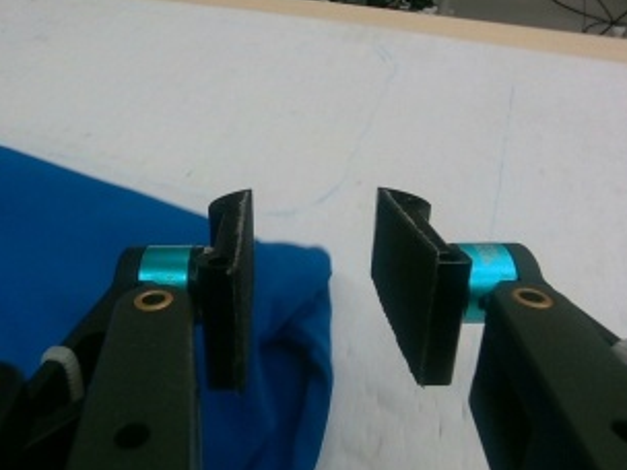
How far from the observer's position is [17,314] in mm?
165

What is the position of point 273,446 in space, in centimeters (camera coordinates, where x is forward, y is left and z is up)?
(13.8, 1.3, -6.5)

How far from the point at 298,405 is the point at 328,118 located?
0.547 feet

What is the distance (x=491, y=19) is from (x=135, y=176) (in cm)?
192.3

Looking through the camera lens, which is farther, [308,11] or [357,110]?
[308,11]

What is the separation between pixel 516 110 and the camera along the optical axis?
26.3 centimetres

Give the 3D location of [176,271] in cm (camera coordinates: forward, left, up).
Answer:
(8.0, 2.5, -0.7)

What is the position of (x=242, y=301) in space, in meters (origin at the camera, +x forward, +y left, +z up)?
(0.080, 0.013, -0.012)

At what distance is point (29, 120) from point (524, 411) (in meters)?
0.299

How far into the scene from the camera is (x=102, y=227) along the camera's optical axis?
18.9 cm

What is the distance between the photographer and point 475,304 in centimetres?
8.3

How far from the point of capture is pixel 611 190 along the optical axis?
0.221m

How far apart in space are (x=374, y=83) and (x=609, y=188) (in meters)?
0.138

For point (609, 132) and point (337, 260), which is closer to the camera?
point (337, 260)

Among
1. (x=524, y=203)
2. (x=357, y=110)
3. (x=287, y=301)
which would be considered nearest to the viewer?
(x=287, y=301)

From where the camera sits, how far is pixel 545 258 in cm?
19.4

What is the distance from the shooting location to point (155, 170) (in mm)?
230

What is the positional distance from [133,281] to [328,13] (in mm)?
333

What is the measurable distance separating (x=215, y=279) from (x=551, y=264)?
16.2 cm

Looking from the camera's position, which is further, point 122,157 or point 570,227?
point 122,157

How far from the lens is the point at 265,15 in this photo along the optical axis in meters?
0.351

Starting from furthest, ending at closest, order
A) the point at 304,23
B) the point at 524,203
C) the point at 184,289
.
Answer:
the point at 304,23 > the point at 524,203 > the point at 184,289

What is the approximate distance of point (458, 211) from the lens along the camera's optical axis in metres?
0.212
